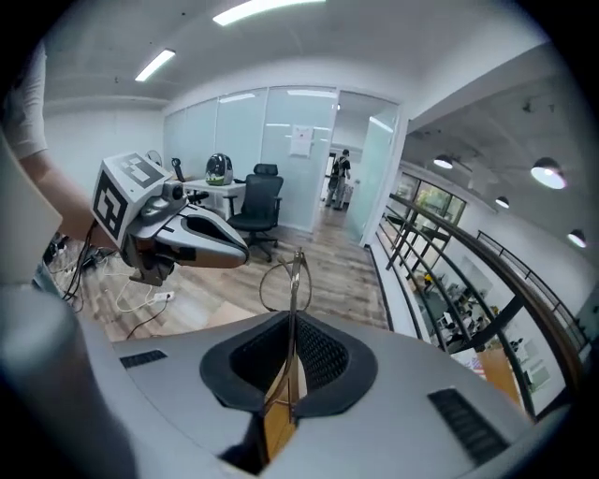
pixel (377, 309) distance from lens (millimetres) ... 1263
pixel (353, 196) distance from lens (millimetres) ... 2834
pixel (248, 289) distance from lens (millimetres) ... 1258
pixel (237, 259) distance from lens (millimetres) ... 152
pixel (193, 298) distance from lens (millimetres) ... 1021
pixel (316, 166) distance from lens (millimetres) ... 2022
